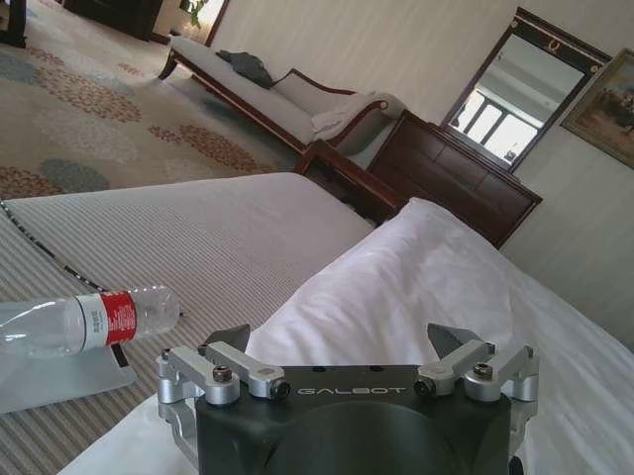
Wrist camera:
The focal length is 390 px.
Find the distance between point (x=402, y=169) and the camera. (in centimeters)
About 299.3 centimeters
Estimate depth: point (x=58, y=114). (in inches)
About 72.6 inches
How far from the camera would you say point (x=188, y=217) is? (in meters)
About 0.833 meters
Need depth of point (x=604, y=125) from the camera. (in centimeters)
About 285.1 centimeters
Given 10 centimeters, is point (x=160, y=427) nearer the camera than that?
No
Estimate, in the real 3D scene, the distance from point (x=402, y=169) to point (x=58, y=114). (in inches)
About 86.7 inches
